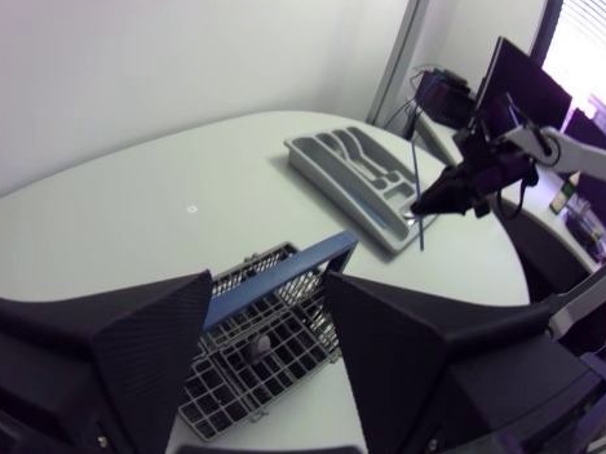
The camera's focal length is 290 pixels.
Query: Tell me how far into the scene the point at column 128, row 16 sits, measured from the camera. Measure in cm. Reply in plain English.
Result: Looks like 38.7 centimetres.
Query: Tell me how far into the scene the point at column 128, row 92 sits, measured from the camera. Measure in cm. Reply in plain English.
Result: Looks like 51.3 centimetres.
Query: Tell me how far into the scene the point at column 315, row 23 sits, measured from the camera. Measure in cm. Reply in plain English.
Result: Looks like 77.5 centimetres.
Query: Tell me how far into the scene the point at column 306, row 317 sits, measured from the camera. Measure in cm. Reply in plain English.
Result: Looks like 30.8 centimetres.
